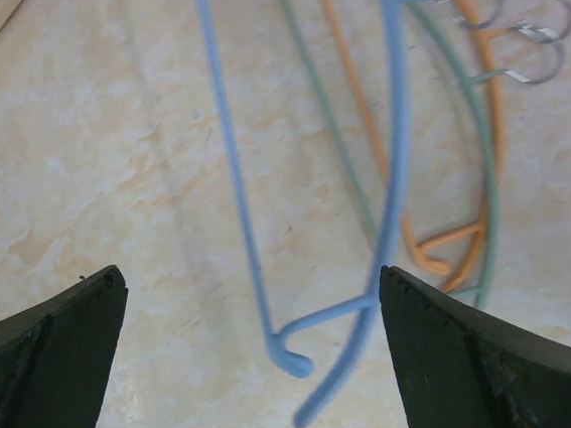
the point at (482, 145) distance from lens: 37.6 centimeters
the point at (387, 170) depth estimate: 37.4 centimeters
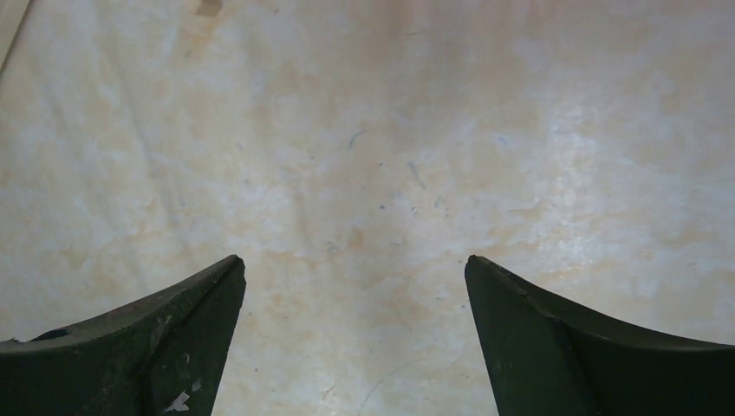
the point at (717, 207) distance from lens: 24.1 centimeters
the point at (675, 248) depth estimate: 25.7 centimeters
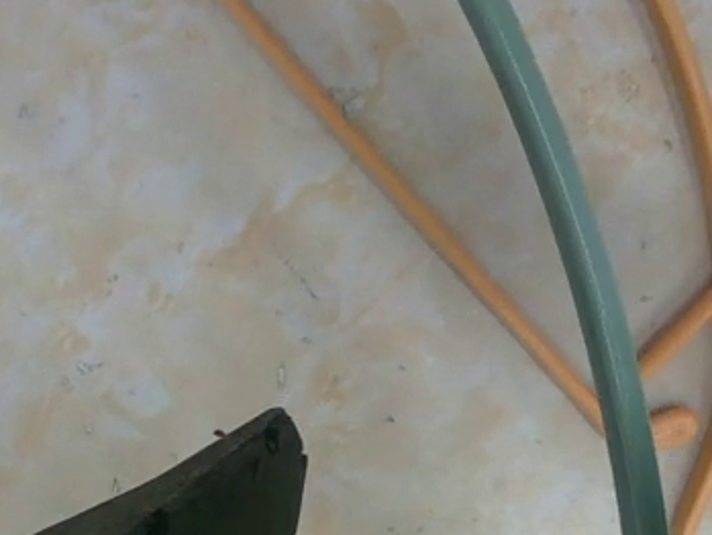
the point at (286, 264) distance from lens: 28.3 centimeters
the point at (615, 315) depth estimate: 27.4 centimeters
